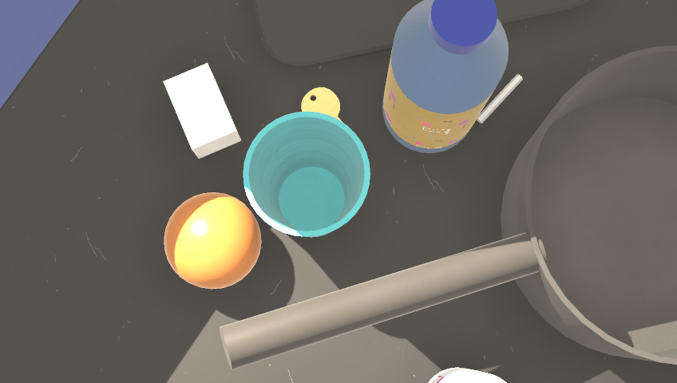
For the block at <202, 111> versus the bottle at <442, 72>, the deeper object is the block.
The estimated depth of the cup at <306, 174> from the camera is 61.6 cm.
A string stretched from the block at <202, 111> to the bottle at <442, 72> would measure 17.6 cm.
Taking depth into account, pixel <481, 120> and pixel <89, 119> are 24.6 cm apart.
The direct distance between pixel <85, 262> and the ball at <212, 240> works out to 10.3 cm.
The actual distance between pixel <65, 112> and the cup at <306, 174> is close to 15.8 cm.
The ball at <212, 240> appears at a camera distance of 55.7 cm.
